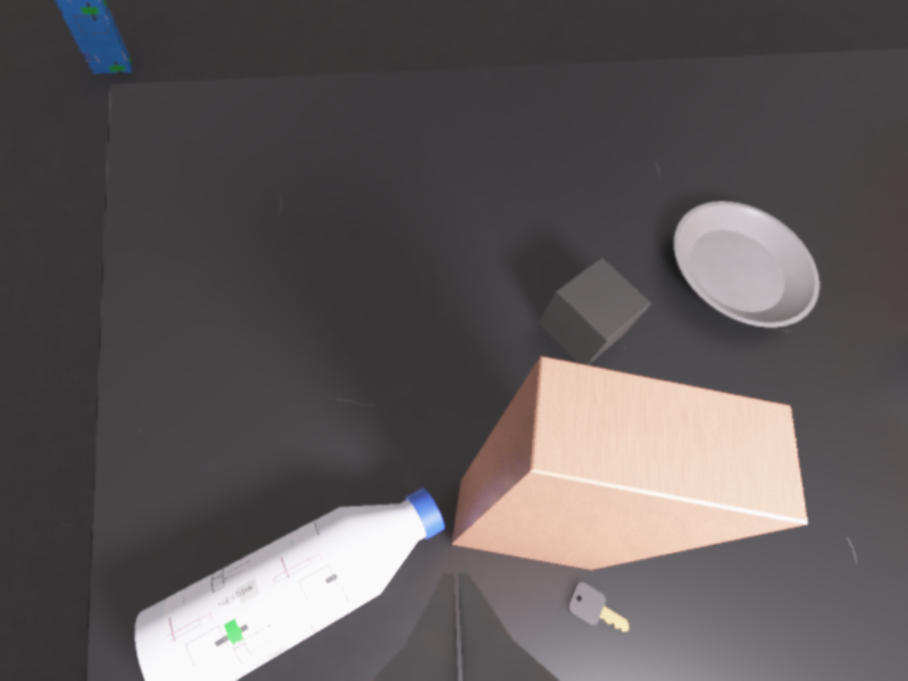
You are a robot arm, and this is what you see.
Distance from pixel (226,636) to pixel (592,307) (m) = 0.325
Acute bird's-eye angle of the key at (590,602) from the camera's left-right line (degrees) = 30
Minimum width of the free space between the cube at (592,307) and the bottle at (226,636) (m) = 0.174
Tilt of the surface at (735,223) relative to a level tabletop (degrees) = 34
